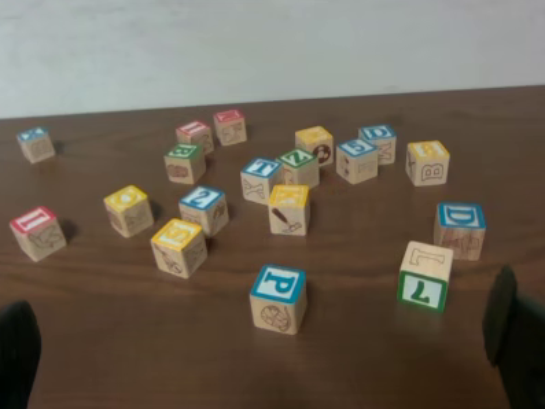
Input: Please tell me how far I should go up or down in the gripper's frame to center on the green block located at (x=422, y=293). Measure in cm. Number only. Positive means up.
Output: -12.1
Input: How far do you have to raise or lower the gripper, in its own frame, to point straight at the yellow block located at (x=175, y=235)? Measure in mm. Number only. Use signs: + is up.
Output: -111
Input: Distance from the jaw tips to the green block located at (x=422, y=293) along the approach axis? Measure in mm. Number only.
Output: 164
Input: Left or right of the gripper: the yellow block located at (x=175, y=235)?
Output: left
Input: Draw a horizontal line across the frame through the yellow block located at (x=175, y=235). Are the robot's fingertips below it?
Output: yes
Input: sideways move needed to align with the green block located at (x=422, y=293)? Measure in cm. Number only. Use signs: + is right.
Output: 10.7
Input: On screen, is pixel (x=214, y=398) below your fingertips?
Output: yes
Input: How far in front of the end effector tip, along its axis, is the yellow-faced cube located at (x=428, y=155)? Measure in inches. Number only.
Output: 12.0
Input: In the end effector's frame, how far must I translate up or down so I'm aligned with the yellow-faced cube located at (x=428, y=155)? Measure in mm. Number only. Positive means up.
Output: -80
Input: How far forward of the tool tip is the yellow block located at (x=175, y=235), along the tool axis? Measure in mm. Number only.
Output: 218
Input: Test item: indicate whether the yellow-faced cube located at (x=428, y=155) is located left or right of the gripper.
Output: right
